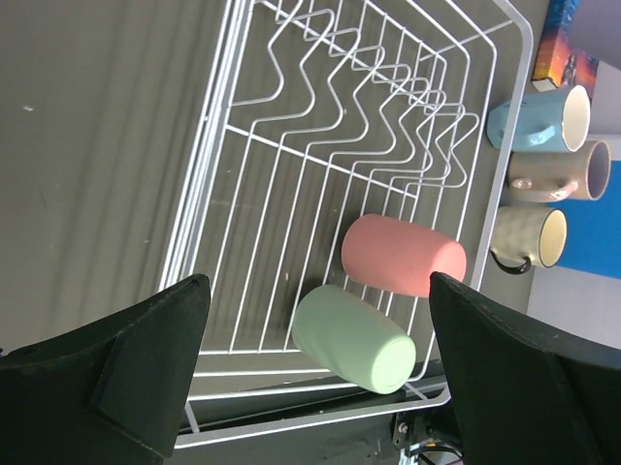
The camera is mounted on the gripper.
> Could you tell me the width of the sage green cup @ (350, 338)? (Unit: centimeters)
Roughly 6.8 centimeters
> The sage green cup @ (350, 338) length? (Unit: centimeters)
Roughly 12.1 centimeters
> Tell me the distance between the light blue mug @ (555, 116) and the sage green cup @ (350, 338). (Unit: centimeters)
Roughly 38.8 centimeters
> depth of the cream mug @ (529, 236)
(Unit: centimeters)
Roughly 53.7 centimeters
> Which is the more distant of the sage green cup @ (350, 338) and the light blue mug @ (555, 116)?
The light blue mug
